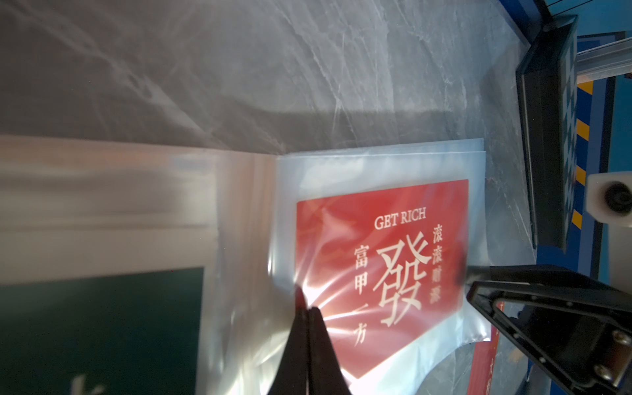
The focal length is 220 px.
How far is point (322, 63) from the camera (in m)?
0.11
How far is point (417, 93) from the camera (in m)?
0.16
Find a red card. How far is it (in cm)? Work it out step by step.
Position in the image: (382, 243)
Endpoints: (377, 191), (397, 351)
Size in pixels = sqrt((397 - 377)**2 + (351 - 191)**2) = 161 px
Physical size ~ 9.5 cm
Distance = focal length * physical size / size in pixels = 220 * 9.5 / 161 = 13.0 cm
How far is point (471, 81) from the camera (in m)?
0.21
